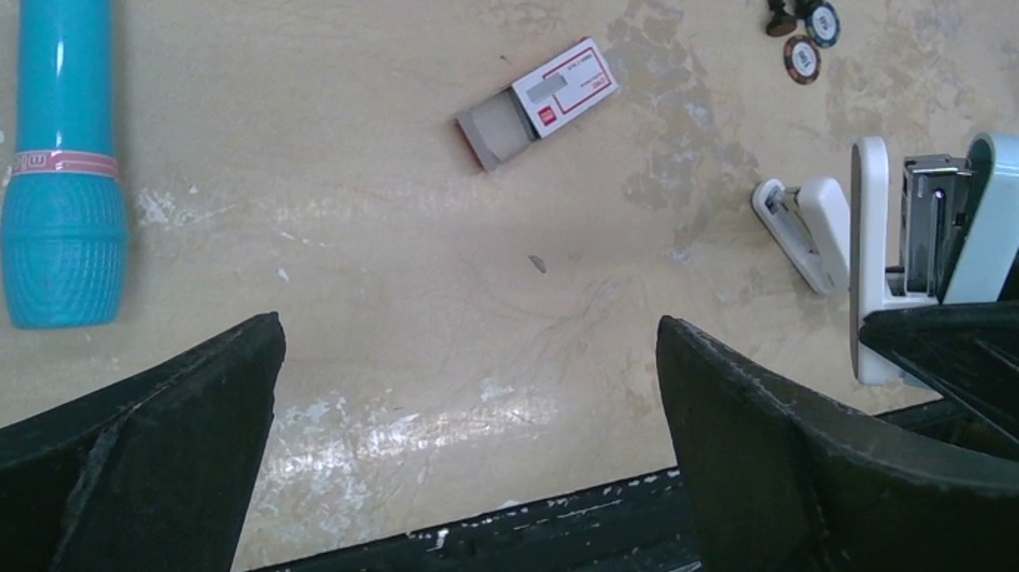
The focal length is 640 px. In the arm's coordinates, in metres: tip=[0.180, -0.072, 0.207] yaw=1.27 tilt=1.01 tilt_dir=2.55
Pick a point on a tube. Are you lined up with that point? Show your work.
Tube: at (61, 86)
Going straight down, the gripper lands at: (321, 305)
Error right in the picture: about -0.113 m
Error up in the picture: about 0.090 m
Picture right, in the arm's axes = (cos(yaw), sin(yaw)) = (cos(1.27), sin(1.27)) = (0.296, 0.955)
Picture up, in the arm's axes = (-sin(yaw), cos(yaw)) = (-0.955, 0.296)
Move = error right * picture right + error up * picture up = -0.113 * (0.296, 0.955) + 0.090 * (-0.955, 0.296) = (-0.119, -0.081) m
Goal = tip + move = (0.180, -0.072) + (-0.119, -0.081) = (0.061, -0.153) m
Length of the move = sqrt((-0.119)^2 + (-0.081)^2) = 0.144 m
Lined up (within 0.02 m)? 0.144 >= 0.02, so no
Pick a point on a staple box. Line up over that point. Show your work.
Staple box: at (538, 108)
Going straight down, the gripper lands at: (321, 305)
Error right in the picture: about 0.118 m
Error up in the picture: about 0.115 m
Picture right, in the arm's axes = (cos(yaw), sin(yaw)) = (cos(1.27), sin(1.27)) = (0.296, 0.955)
Picture up, in the arm's axes = (-sin(yaw), cos(yaw)) = (-0.955, 0.296)
Move = error right * picture right + error up * picture up = 0.118 * (0.296, 0.955) + 0.115 * (-0.955, 0.296) = (-0.075, 0.147) m
Goal = tip + move = (0.180, -0.072) + (-0.075, 0.147) = (0.105, 0.075) m
Length of the move = sqrt((-0.075)^2 + 0.147^2) = 0.165 m
Lined up already (within 0.02 m)? 0.165 >= 0.02, so no
